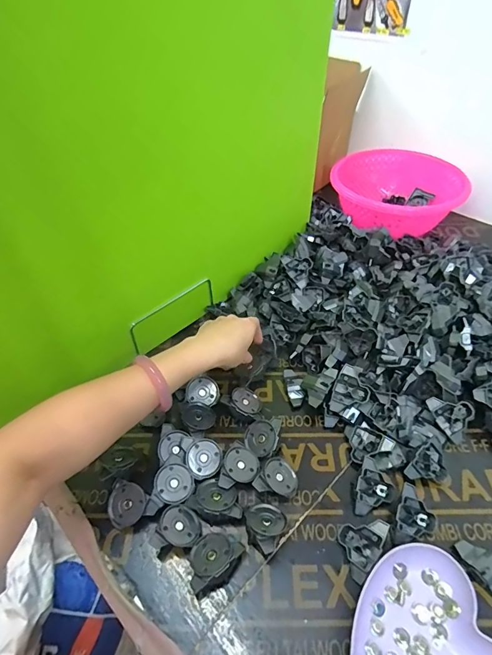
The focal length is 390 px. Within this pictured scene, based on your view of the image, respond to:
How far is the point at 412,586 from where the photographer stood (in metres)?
0.380

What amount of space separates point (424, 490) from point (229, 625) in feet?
0.830

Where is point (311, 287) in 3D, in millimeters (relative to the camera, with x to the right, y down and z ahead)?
(109, -66, 650)

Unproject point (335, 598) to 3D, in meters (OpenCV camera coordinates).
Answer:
(0.087, 0.263, 0.377)

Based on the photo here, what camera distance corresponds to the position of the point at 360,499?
0.431 m

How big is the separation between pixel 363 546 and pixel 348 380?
0.186 meters

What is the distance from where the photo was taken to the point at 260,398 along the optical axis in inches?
21.09

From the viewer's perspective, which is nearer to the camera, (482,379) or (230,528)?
(230,528)

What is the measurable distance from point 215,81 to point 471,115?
563 mm

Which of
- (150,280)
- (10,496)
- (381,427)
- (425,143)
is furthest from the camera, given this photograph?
(425,143)

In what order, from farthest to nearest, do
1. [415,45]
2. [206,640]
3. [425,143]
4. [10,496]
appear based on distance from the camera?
[425,143]
[415,45]
[206,640]
[10,496]

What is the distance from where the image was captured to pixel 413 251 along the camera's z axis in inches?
27.15

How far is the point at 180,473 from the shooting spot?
445 mm

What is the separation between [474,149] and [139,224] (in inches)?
27.35

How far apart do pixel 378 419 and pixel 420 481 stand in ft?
0.271

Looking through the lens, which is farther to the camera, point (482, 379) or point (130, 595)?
point (482, 379)

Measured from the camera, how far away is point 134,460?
1.498 feet

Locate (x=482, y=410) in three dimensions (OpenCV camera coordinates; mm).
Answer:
(303, 106, 496)

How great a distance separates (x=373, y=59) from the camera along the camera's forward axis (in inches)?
30.29

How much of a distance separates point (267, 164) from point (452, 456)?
476mm

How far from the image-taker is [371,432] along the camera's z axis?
481mm

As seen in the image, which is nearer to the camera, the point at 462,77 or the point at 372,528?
the point at 372,528

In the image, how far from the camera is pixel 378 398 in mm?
495
